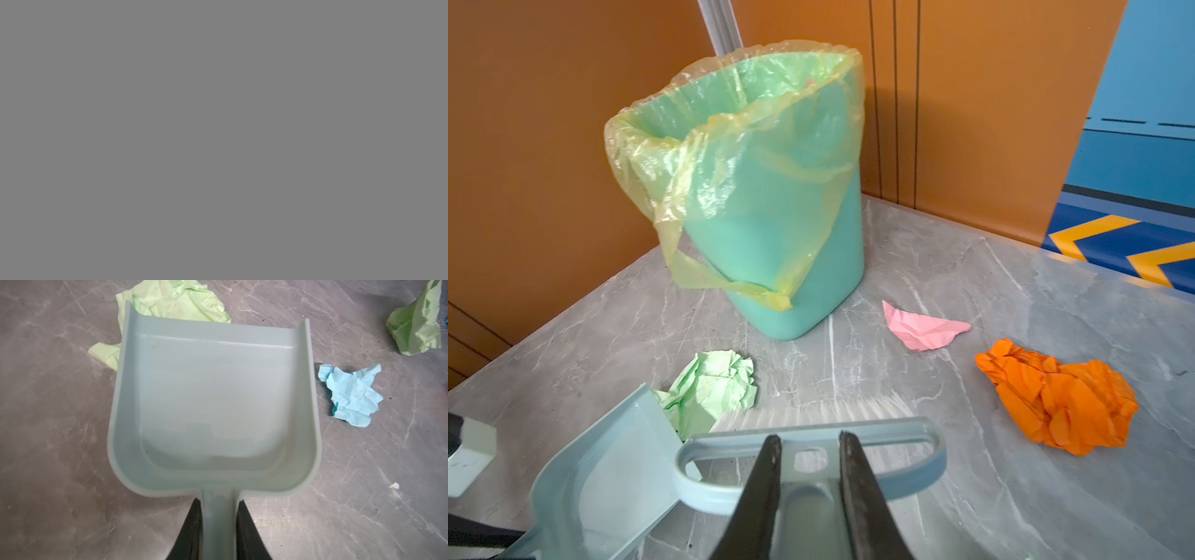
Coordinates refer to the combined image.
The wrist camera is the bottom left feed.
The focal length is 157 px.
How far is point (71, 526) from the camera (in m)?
0.140
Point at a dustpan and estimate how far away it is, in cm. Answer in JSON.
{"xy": [213, 396], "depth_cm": 11.3}
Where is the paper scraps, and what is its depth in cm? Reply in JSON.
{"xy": [348, 394], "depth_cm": 18.2}
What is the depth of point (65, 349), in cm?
16.2
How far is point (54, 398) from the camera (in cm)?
15.4
